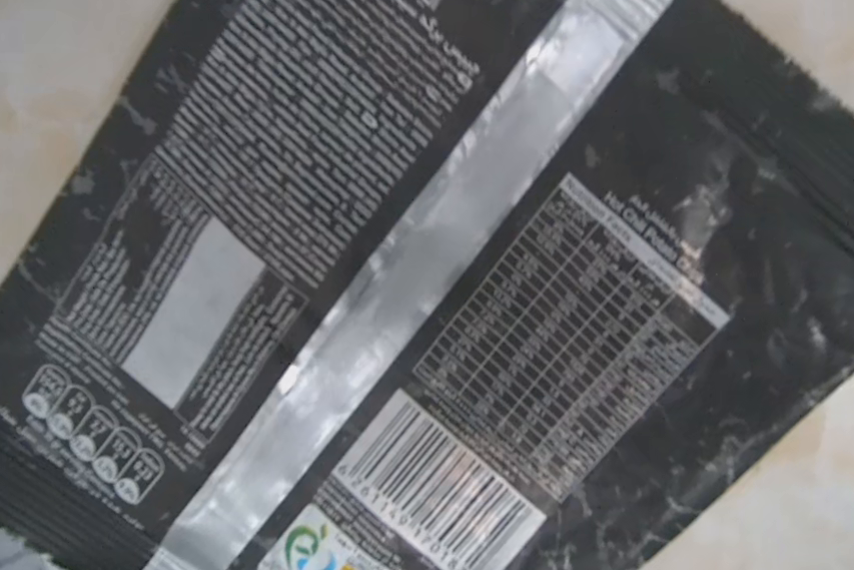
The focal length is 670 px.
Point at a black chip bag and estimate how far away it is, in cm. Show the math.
Pixel: (449, 228)
Opposite edges: (133, 70), (666, 541)
Size in the image = √((666 - 133)² + (541 - 70)²) = 711 px
Actual size ≈ 15.5 cm
Depth = focal length × actual size / size in the image = 670 × 15.5 / 711 = 14.6 cm
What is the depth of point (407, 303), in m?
0.151
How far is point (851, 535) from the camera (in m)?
0.147
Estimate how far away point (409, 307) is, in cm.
15.1
